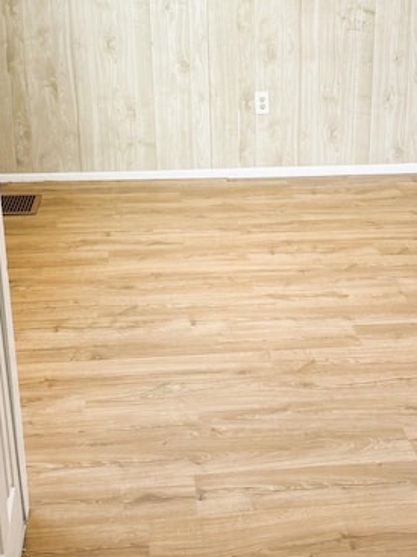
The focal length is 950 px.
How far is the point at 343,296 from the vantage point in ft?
12.2

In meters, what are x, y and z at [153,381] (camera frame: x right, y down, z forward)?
(-0.17, 0.33, 3.09)

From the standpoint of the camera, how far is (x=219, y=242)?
4.34 meters

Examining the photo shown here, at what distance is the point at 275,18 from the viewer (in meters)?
5.06

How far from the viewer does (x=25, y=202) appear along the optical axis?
496 cm

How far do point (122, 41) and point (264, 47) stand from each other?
0.76 m

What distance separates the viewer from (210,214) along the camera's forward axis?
15.5 ft

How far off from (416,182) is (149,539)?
3368mm

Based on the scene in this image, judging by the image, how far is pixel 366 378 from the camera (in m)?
3.07

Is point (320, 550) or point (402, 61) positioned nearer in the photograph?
point (320, 550)

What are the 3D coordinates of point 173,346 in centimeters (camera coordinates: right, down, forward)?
(-12, 24, 333)

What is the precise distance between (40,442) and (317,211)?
237 centimetres

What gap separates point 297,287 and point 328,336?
18.6 inches

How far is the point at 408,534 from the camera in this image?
7.56 feet

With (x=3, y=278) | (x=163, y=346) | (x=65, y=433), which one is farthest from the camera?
(x=163, y=346)

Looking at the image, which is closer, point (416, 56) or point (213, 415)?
point (213, 415)

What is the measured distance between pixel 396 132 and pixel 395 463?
10.1 feet

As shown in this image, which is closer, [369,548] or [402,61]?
[369,548]

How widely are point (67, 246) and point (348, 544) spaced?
2.39m

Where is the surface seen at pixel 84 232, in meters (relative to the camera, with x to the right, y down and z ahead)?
(-0.58, -0.21, 4.50)

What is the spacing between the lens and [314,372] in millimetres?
3126

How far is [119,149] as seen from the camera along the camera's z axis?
5260 millimetres

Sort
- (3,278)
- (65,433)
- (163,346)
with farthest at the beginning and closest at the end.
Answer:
1. (163,346)
2. (65,433)
3. (3,278)
